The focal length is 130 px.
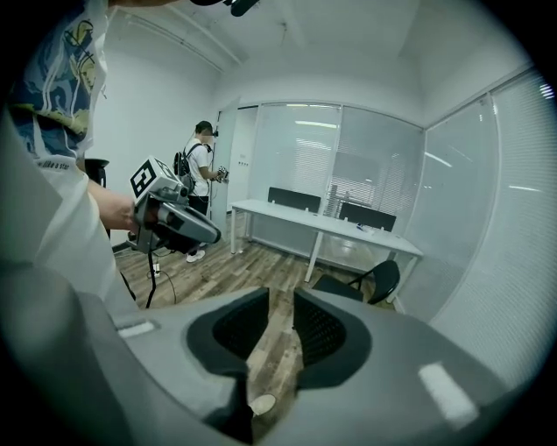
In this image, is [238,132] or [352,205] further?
[238,132]

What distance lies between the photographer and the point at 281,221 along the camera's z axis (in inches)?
56.39

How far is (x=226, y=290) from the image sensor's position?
1.235 metres

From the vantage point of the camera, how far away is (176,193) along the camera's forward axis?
0.203 m

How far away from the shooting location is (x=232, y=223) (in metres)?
1.731

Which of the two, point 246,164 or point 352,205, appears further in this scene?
point 246,164

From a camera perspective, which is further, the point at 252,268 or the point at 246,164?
the point at 246,164

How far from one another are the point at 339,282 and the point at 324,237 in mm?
968

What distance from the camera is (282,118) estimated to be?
1.707 metres

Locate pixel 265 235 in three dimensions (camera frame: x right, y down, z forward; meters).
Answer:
(-0.219, 0.212, 2.261)

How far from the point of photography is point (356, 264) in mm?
1872

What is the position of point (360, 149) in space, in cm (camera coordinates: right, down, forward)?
(109.2, -98.6, 146.1)

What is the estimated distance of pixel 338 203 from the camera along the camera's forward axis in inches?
68.20

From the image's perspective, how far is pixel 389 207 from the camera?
1487 mm

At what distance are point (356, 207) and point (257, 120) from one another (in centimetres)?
200.6

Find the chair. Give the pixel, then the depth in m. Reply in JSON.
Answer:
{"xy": [384, 280], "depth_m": 0.630}

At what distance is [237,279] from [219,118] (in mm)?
2777

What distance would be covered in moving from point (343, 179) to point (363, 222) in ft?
2.124
